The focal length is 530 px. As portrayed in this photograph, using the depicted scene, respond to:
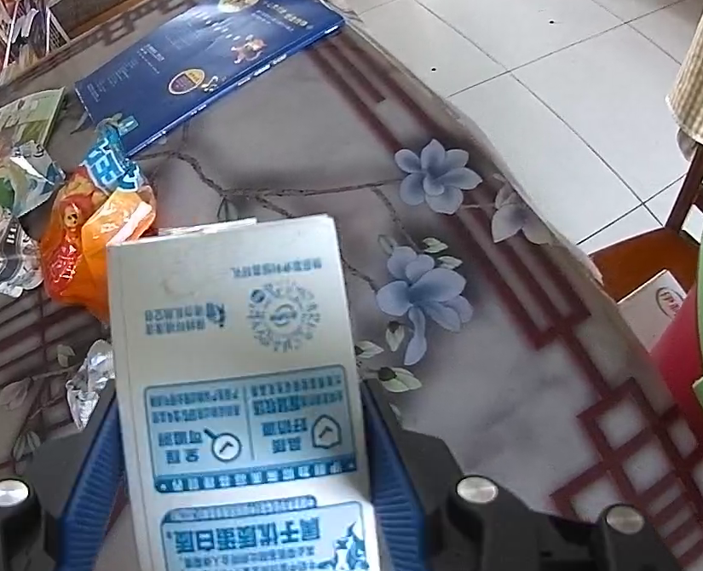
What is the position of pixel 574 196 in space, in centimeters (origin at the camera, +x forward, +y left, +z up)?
(121.5, -56.5, 20.9)

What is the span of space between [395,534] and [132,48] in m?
0.586

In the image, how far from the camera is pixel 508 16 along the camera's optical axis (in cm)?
162.6

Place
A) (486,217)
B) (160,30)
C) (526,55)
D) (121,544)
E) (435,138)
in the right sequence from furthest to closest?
(526,55), (160,30), (435,138), (486,217), (121,544)

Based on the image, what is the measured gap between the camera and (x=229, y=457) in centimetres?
9.9

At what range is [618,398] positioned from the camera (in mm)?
257

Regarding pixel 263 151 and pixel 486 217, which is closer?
pixel 486 217

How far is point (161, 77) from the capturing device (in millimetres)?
464

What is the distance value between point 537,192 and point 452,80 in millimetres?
482

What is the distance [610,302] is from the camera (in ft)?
0.948

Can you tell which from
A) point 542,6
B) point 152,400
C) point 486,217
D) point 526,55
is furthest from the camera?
point 542,6

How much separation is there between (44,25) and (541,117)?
5.146ft

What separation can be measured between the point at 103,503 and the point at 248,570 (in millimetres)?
33

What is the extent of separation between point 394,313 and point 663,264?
49.4 centimetres

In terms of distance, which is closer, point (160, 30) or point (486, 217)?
point (486, 217)

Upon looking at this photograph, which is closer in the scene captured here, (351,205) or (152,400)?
(152,400)

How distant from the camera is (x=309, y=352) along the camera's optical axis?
10.7 cm

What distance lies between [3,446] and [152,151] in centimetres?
27.6

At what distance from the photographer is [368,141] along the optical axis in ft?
1.254

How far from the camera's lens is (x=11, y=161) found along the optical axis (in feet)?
1.309

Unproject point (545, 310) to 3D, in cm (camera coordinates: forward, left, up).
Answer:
(29.2, -11.4, -1.5)

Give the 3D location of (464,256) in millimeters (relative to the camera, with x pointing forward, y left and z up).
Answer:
(320, -71, 17)

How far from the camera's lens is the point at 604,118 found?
132.1 centimetres
